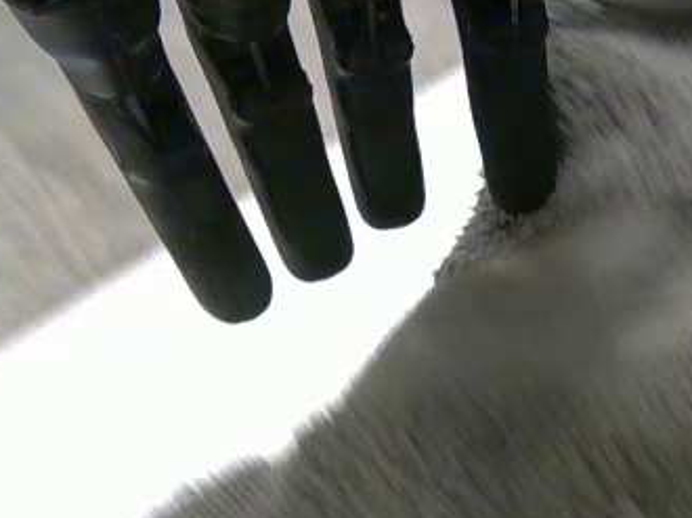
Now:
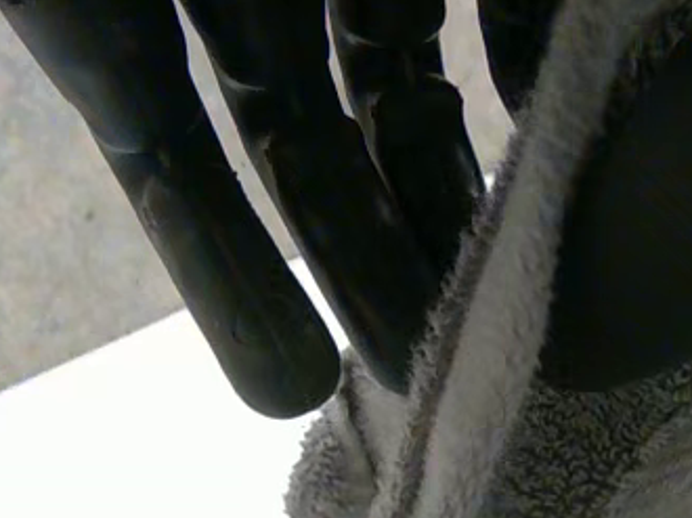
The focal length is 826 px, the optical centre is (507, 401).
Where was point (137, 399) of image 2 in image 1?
out of view
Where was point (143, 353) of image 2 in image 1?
out of view
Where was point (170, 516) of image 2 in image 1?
out of view
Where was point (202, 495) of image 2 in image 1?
out of view
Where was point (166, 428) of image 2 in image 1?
out of view
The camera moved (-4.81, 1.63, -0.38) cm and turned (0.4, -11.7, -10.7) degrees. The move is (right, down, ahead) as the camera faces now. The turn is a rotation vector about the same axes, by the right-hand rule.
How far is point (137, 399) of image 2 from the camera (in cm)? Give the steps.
In image 1: out of view, so can't triangulate
Depth ≈ 57.5 cm
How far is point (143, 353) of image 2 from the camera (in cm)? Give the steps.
In image 1: out of view, so can't triangulate
Depth ≈ 64.6 cm
